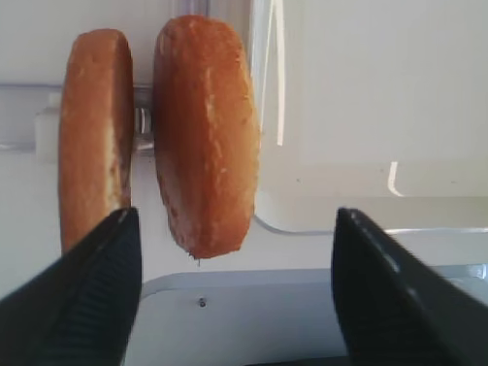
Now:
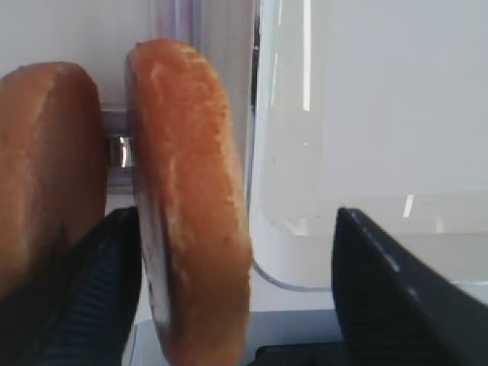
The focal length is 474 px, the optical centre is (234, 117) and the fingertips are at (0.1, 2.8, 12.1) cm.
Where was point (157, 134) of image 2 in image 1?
[196, 60]
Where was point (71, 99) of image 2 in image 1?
[123, 58]
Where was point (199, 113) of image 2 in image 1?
[223, 46]
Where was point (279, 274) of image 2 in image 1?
[271, 220]
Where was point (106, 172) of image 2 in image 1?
[132, 134]
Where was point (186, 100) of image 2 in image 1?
[214, 39]
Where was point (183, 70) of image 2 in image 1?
[211, 24]
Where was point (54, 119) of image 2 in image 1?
[118, 63]
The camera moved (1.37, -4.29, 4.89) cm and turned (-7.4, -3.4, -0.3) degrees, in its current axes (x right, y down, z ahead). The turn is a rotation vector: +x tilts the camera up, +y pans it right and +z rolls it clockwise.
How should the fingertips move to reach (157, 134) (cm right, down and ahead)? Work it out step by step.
Same point in image 1: (196, 60)
Lens distortion: small
Corrected for the turn = (196, 60) rotated by (7.4, 3.4, 0.3) degrees = (224, -3)
Parallax in y = -3 − 134 = -137 px
Pixels from centre = -3 − 117 = -120 px
Depth = (focal length × move down − pixels from centre × move ahead) / parallax = (474 × (-4.29) − (-120) × 4.89) / (-137) = (-2033.46 − (-586.8)) / (-137) = -1446.66 / (-137) = 10.6 cm
Right of the camera = (x − centre x) × depth / focal length = (157 − 234) × 10.6 / 474 = -1.7 cm
Down from the camera = (y − centre y) × depth / focal length = (134 − 117) × 10.6 / 474 = 0.4 cm
Offset = (right, down, depth) − fingertips = (-1.7, 0.4, 10.6) − (0.1, 2.8, 12.1) = (-1.8, -2.4, -1.5) cm
Between the fingers? no
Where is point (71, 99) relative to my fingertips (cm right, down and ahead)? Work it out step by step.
Same point in image 1: (123, 58)
Lens distortion: small
Corrected for the turn = (123, 58) rotated by (7.4, 3.4, 0.3) degrees = (150, -5)
Parallax in y = -5 − 99 = -104 px
Pixels from centre = -5 − 117 = -122 px
Depth = (focal length × move down − pixels from centre × move ahead) / parallax = (474 × (-4.29) − (-122) × 4.89) / (-104) = (-2033.46 − (-596.58)) / (-104) = -1436.88 / (-104) = 13.8 cm
Right of the camera = (x − centre x) × depth / focal length = (71 − 234) × 13.8 / 474 = -4.7 cm
Down from the camera = (y − centre y) × depth / focal length = (99 − 117) × 13.8 / 474 = -0.5 cm
Offset = (right, down, depth) − fingertips = (-4.7, -0.5, 13.8) − (0.1, 2.8, 12.1) = (-4.8, -3.3, 1.7) cm
Between the fingers? no
